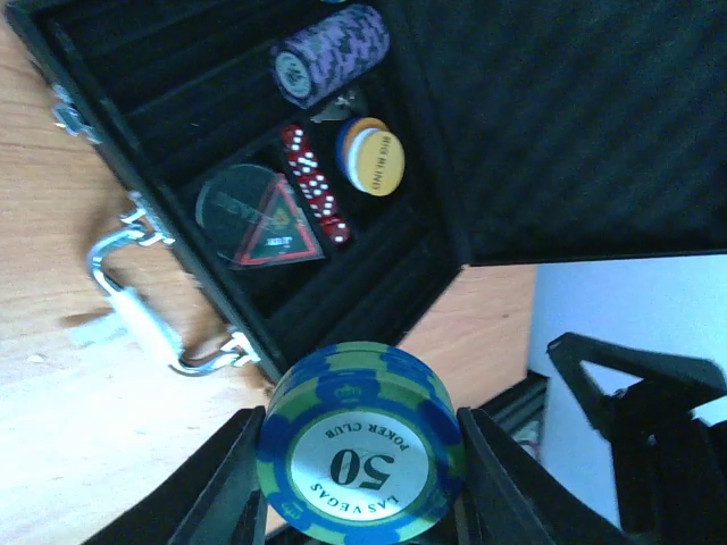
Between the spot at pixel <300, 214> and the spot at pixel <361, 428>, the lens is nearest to the spot at pixel <361, 428>.
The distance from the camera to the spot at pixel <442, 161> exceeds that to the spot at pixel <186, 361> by 9 cm.
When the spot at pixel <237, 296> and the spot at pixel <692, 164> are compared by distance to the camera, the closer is the spot at pixel <237, 296>.
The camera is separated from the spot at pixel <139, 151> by 21 cm.
